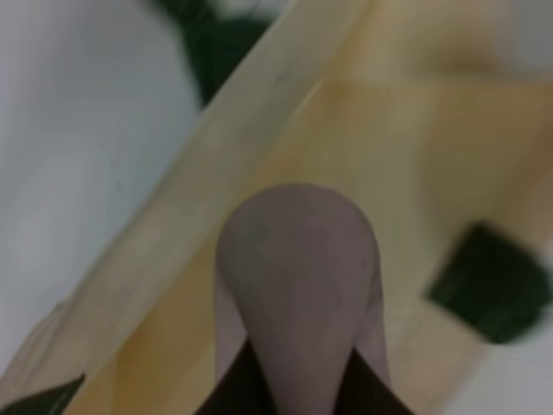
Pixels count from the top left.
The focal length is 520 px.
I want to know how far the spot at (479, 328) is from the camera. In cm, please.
26.3 cm
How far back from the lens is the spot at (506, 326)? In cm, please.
25.8 cm
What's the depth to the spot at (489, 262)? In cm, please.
26.5 cm
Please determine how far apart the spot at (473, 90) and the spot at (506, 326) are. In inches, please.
4.9 in
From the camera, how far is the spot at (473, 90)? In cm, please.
28.6 cm
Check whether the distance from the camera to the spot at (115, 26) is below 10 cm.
no
